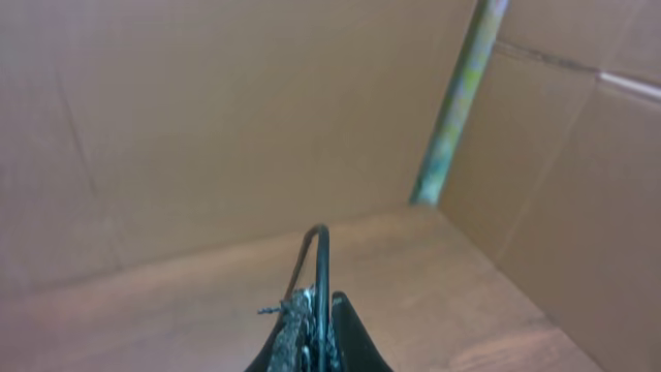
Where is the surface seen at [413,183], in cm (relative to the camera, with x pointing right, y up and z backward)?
(22.2, 0.2, -86.6)

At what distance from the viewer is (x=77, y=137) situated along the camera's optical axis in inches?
19.00

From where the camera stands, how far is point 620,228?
532 millimetres

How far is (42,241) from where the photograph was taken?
54.2 centimetres

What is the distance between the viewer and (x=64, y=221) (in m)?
0.540

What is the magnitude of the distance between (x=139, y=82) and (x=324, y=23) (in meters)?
0.296

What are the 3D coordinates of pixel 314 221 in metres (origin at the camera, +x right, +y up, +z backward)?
(-0.031, -0.088, -0.787)

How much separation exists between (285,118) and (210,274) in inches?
13.07

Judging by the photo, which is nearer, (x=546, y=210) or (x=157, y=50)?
(x=157, y=50)

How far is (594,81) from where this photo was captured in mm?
536

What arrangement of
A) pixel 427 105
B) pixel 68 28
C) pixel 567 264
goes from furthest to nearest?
pixel 427 105, pixel 567 264, pixel 68 28

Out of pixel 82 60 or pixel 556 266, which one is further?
pixel 556 266

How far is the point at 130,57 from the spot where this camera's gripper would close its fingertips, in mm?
497

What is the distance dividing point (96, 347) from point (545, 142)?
0.846 metres

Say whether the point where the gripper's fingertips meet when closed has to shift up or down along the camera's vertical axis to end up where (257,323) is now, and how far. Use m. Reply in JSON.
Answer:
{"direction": "down", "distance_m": 0.204}

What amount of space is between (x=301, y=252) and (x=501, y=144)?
0.480 meters

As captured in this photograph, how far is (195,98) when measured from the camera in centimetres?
52.2

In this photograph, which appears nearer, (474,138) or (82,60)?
(82,60)

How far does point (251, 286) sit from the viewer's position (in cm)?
63.0

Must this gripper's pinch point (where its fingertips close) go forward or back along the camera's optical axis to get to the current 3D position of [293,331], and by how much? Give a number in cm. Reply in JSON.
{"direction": "back", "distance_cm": 2.7}

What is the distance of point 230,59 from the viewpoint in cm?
51.2

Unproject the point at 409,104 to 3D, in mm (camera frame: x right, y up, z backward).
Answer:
(174, 169, -714)

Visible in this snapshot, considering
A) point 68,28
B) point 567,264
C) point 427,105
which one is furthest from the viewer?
point 427,105

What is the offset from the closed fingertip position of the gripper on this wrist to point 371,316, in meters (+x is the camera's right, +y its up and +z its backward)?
(0.078, -0.201, -0.501)

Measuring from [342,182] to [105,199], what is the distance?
451 millimetres

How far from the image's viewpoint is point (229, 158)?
1.984 feet

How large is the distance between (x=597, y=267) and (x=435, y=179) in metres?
0.402
